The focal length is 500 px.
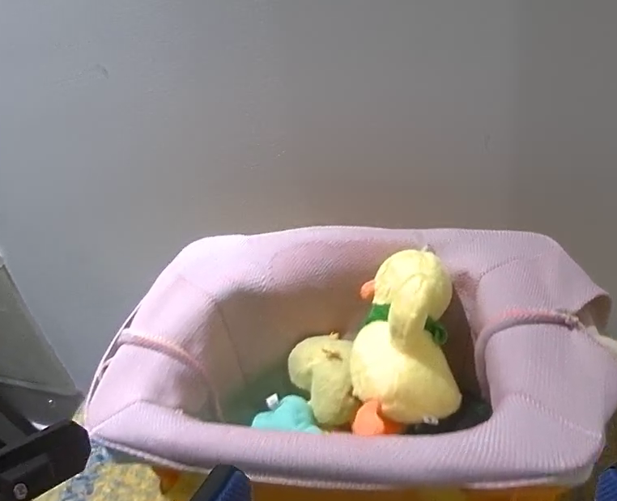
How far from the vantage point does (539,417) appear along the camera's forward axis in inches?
8.60

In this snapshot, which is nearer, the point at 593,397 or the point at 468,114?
the point at 593,397

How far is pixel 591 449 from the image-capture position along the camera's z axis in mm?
199

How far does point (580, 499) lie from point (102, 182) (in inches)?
22.19

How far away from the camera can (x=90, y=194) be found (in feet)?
1.798

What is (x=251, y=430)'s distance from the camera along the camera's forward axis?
24.0cm

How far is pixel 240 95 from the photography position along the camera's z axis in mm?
432

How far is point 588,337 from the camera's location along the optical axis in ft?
0.839

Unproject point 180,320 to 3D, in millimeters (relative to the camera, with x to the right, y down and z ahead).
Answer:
(-91, 46, 339)

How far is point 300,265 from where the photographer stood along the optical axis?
37.4 cm

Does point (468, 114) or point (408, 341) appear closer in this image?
point (408, 341)

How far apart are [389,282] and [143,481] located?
10.93 inches

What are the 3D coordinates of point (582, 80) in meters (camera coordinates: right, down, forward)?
(0.203, -0.141, 0.330)

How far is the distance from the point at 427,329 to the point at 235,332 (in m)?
0.145

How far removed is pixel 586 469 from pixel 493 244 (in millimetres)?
178

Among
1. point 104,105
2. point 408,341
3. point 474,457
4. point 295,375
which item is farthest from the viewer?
point 104,105

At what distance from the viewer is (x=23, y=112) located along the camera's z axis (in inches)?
20.13

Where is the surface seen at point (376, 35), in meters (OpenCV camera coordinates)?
(0.045, -0.172, 0.368)

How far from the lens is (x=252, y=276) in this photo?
0.372 meters

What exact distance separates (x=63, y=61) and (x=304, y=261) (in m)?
0.352

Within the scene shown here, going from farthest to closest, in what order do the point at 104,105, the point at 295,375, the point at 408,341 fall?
1. the point at 104,105
2. the point at 295,375
3. the point at 408,341

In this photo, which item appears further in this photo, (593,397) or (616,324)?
(616,324)

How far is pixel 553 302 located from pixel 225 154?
32.2 centimetres
